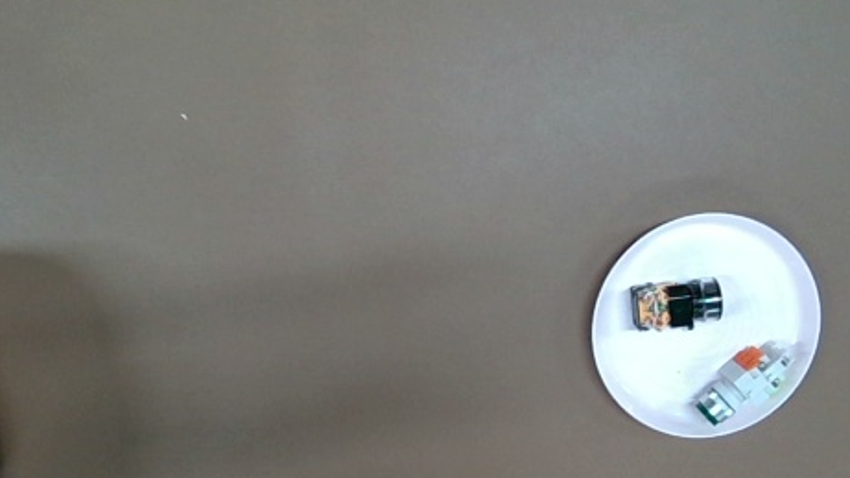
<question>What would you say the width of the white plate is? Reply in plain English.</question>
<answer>Around 186 mm across.</answer>
